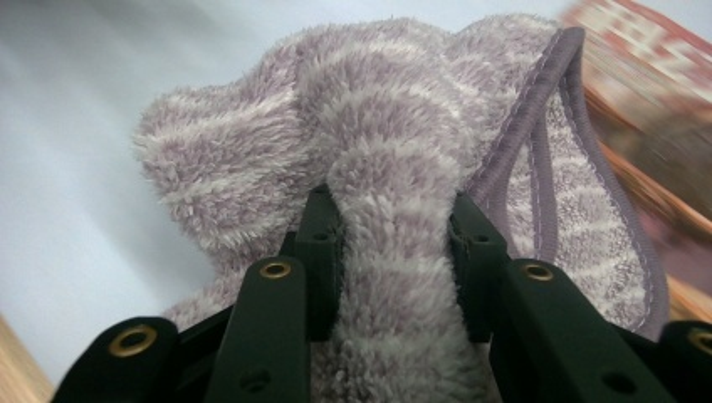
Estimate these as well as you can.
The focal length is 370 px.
**The blurred red magazine cover @ <664, 101> and the towel @ <395, 168>: which of them is farther from the lens?**
blurred red magazine cover

**How far is the blurred red magazine cover @ <664, 101> to the towel @ <395, 168> in metres? Number only.**
0.184

**Of point <603, 106> and point <402, 269>, which one is farther from the camera?**
point <603, 106>

**Determine the additional camera distance of point <56, 202> over point <509, 74>. (in metres) Number only.**
0.025

**Checking: how far is point <662, 116> from my camera right now in metres? Number only.**
0.172

